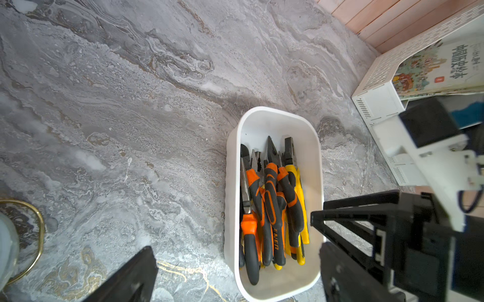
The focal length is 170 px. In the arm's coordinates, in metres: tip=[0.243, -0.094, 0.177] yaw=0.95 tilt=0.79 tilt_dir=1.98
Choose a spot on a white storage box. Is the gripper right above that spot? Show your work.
White storage box: pixel (263, 122)
Going straight down, the gripper lands at: (184, 213)
Gap right in the image ≈ 0.108 m
Gap up in the image ≈ 0.129 m
Image right, in the arm's axes = (cos(yaw), sin(yaw)) = (cos(0.95), sin(0.95)) = (0.582, 0.813)
Image up, in the arm's axes = (-sin(yaw), cos(yaw)) = (-0.813, 0.582)
Move = gap right * image right + gap up * image up = 0.108 * (0.582, 0.813) + 0.129 * (-0.813, 0.582) = (-0.042, 0.163) m
New position = tip + move = (0.243, -0.094) + (-0.042, 0.163) = (0.201, 0.069) m
Length of the move = sqrt((-0.042)^2 + 0.163^2) = 0.168 m
Lined up (within 0.02 m)? 0.168 >= 0.02, so no
